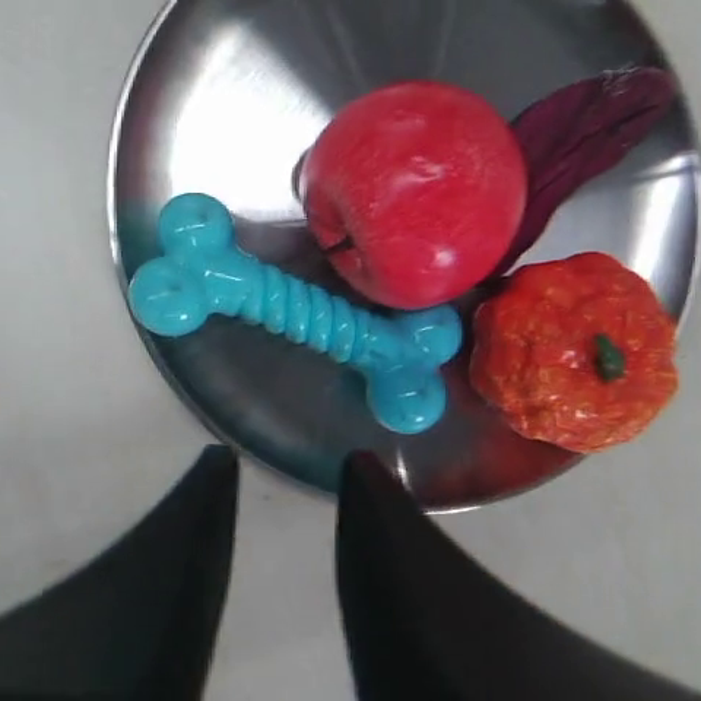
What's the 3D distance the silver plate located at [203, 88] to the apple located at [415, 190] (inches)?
4.4 inches
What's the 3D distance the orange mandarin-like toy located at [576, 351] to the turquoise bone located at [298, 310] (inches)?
4.3 inches
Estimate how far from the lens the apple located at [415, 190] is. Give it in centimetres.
24.3 centimetres
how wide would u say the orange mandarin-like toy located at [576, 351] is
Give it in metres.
0.080 metres
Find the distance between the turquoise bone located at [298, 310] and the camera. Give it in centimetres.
28.6 centimetres
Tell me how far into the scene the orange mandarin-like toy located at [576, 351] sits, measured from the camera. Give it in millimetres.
285 millimetres
